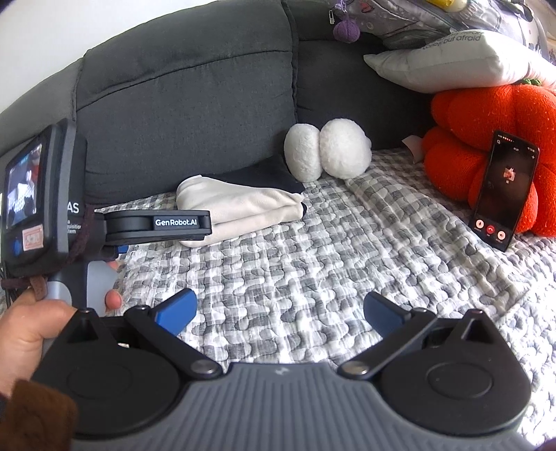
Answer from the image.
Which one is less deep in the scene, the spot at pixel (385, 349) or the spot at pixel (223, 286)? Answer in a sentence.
Looking at the spot at pixel (385, 349) and the spot at pixel (223, 286), what sits nearer the lens is the spot at pixel (385, 349).
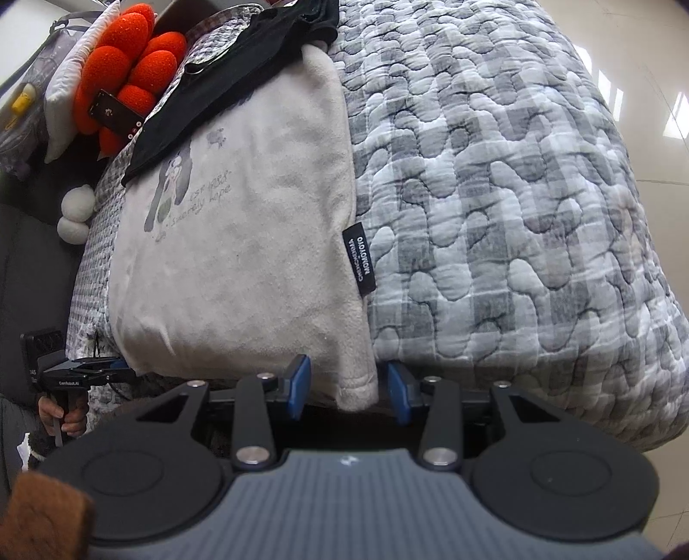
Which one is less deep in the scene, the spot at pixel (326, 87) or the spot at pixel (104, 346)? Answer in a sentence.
Looking at the spot at pixel (326, 87) and the spot at pixel (104, 346), what sits nearer the lens is the spot at pixel (326, 87).
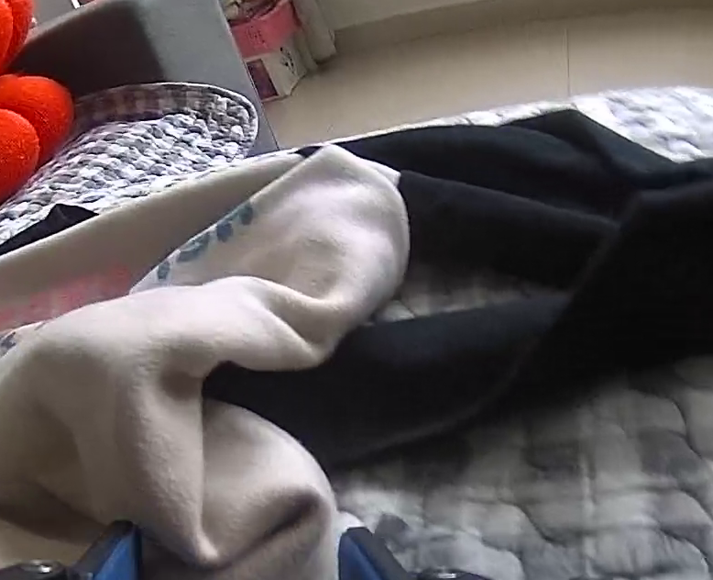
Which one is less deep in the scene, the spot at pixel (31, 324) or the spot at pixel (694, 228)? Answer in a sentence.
Looking at the spot at pixel (31, 324) and the spot at pixel (694, 228), what sits nearer the lens is the spot at pixel (694, 228).
